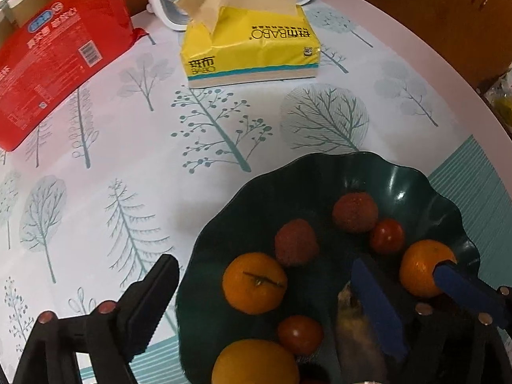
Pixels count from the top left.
> Hey, the place where the wrinkled red fruit near x=295, y=239 is: how would the green bowl near x=304, y=190 have to move to get there, in the camera's left/right, up/down and forward/back?
Left: 0.9 centimetres, down: 3.1 centimetres, back: 2.5 centimetres.
> Down or up in the picture: which way must the green bowl near x=304, y=190 go to end up at the small orange fruit near x=254, y=280?
Down.
> With an aperture of 1 centimetre, is the gripper too narrow for the wrinkled red fruit near x=295, y=239?
Yes.
